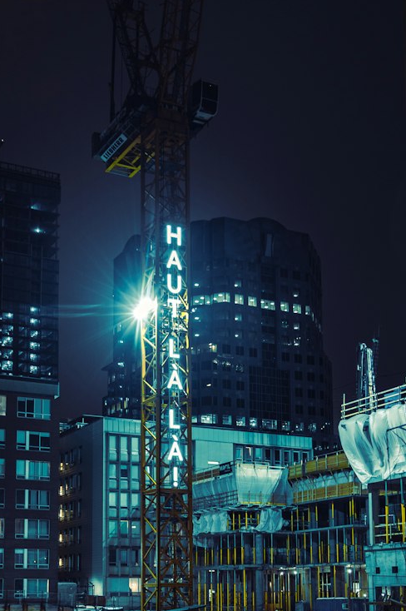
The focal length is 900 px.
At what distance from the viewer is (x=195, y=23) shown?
6935cm

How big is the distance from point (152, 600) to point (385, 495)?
1738 centimetres

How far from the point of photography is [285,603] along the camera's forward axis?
6609 centimetres

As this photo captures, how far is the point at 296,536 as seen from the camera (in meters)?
70.8

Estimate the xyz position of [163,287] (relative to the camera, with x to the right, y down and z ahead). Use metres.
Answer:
(-2.62, -1.11, 59.98)

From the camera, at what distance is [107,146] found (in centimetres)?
7083

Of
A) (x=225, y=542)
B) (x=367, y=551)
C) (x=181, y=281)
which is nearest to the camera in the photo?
(x=367, y=551)

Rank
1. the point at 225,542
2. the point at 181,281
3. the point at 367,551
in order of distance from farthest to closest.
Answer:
the point at 225,542 → the point at 181,281 → the point at 367,551

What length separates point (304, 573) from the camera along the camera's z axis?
65650mm

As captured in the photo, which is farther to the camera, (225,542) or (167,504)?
(225,542)

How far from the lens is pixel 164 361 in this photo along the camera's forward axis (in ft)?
195

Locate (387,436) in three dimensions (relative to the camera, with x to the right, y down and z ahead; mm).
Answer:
(10800, 7697, 52617)

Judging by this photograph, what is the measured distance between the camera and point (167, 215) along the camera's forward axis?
63070mm

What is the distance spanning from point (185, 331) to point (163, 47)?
22835 mm

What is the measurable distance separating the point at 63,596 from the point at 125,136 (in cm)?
3891

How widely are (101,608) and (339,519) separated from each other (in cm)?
1912

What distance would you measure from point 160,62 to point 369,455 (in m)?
33.8

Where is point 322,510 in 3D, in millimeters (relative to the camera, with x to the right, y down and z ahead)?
(9509, 16266, 70428)

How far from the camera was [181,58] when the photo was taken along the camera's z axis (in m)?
69.0

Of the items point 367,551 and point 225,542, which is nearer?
point 367,551

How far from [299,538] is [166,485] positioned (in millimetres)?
17651

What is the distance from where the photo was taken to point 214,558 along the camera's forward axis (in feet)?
247

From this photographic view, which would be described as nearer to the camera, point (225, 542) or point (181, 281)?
point (181, 281)
